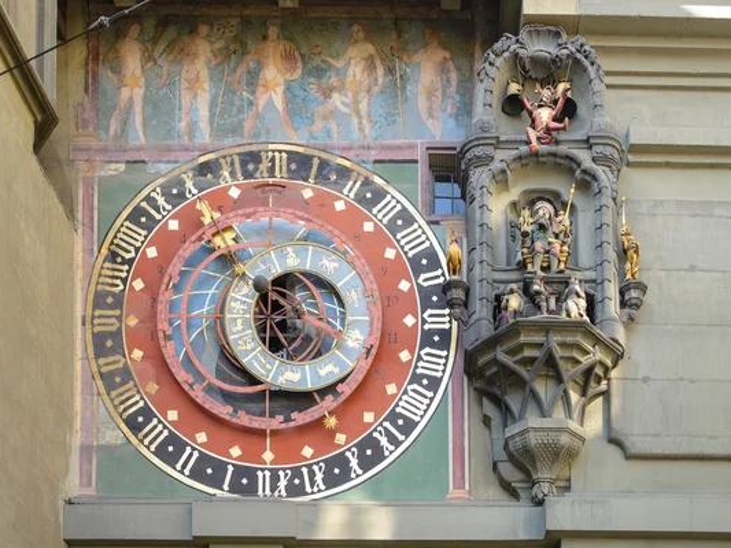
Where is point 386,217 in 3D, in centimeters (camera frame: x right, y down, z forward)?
(17, -46, 1708)

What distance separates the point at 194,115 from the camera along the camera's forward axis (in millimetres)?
17427

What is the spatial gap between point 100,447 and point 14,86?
116 inches

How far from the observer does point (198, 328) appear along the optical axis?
16.6m

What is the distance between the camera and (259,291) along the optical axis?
53.9ft

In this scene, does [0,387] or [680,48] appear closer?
[0,387]

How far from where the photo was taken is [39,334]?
15.6 m

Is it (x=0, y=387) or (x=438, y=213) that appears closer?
(x=0, y=387)

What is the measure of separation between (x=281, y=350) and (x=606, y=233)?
2713 mm

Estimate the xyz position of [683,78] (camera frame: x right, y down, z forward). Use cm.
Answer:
(261, -161, 1729)

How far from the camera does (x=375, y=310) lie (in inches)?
654

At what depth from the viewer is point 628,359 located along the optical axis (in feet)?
54.0

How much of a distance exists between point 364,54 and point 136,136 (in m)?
2.04

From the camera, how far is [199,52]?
57.8 feet

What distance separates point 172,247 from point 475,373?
264 centimetres

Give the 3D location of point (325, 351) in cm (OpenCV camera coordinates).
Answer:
(-31, 61, 1651)

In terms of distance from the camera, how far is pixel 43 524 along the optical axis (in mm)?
15366

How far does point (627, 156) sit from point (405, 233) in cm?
191

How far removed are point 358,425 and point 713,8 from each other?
176 inches

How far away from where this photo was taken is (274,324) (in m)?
16.5
